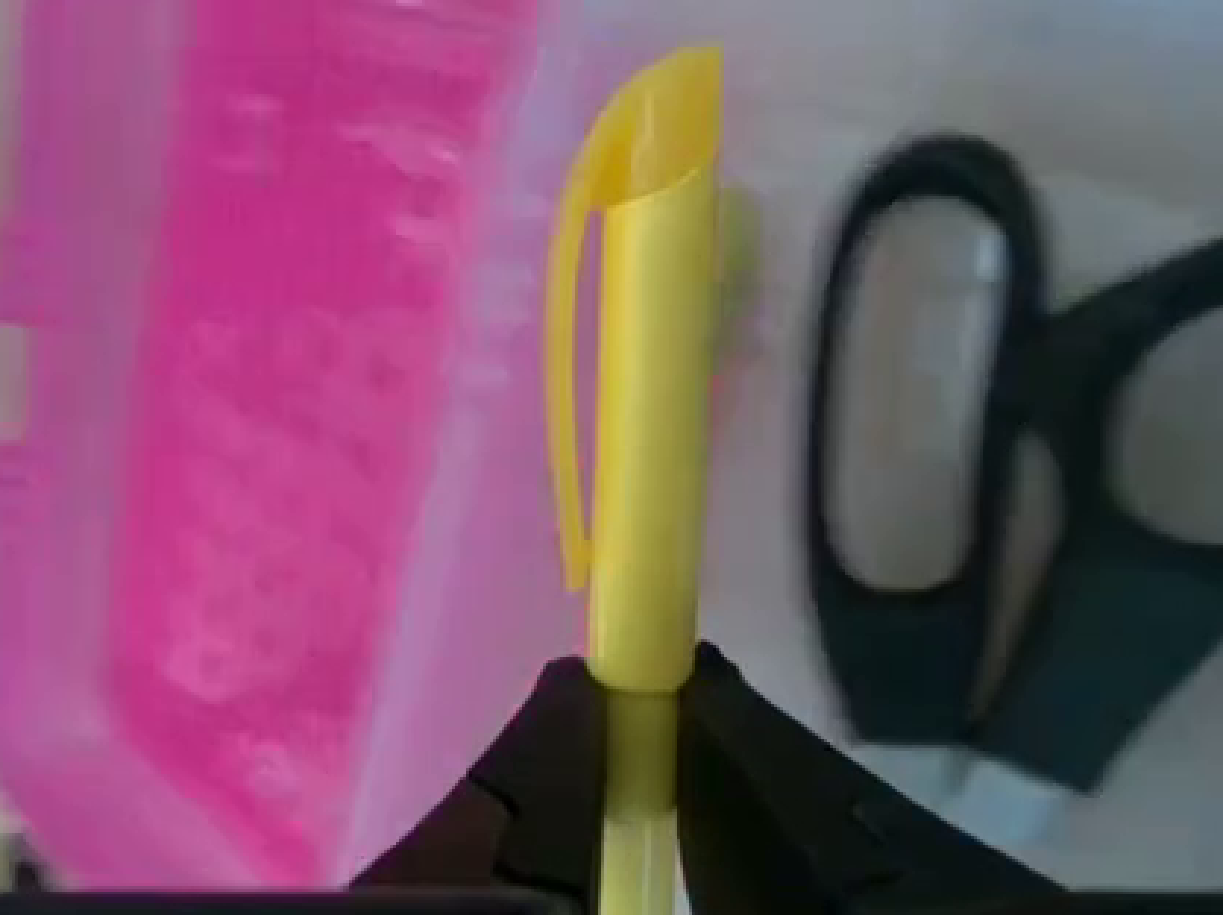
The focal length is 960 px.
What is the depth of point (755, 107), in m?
0.131
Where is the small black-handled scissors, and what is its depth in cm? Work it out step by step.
Pixel: (1145, 596)
Endpoints: (1062, 785), (1171, 260)
Apparent size = sqrt((1171 - 1062)^2 + (785 - 260)^2) = 536 px
Real size: about 6.0 cm
Depth = focal length * real size / apparent size = 960 * 6.0 / 536 = 10.7 cm
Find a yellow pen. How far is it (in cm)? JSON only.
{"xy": [643, 177], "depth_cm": 8.6}
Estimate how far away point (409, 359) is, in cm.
17.4
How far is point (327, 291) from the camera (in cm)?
18.4
